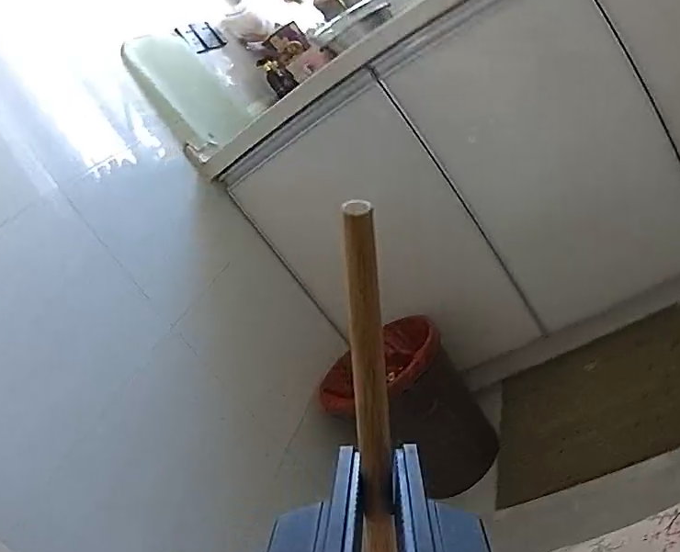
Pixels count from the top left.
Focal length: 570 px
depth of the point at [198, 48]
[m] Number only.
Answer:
1.328
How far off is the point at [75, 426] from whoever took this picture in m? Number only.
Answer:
0.684
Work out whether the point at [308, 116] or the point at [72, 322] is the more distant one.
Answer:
point at [308, 116]
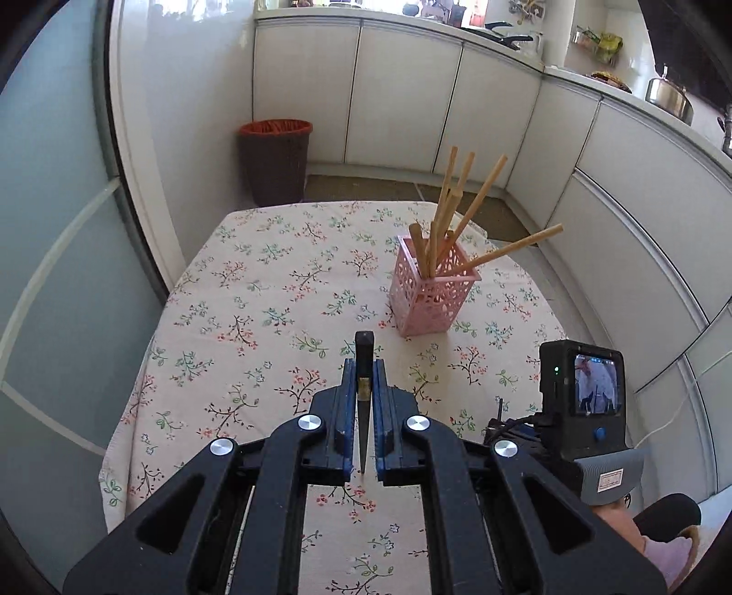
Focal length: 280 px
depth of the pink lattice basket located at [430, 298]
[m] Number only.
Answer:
0.299
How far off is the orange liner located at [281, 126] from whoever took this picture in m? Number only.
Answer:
0.910
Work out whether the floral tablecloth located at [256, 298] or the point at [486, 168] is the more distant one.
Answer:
point at [486, 168]
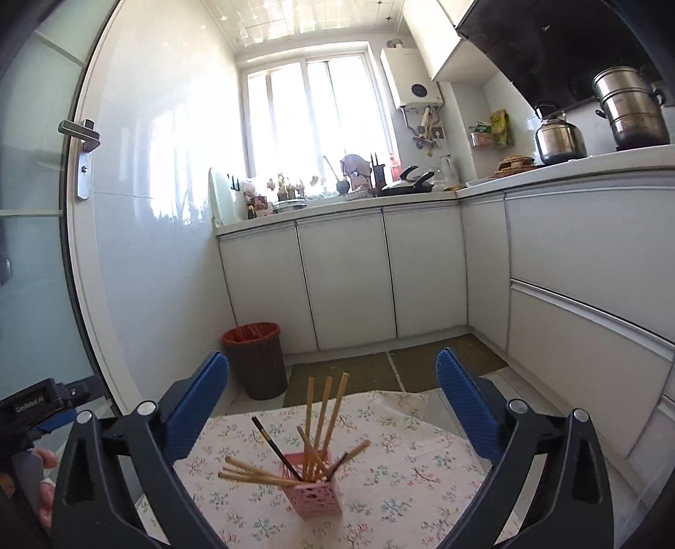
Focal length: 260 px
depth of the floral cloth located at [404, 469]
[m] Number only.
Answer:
0.347
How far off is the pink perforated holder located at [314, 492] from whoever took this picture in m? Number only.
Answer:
0.258
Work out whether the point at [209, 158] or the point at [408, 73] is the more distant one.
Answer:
point at [408, 73]
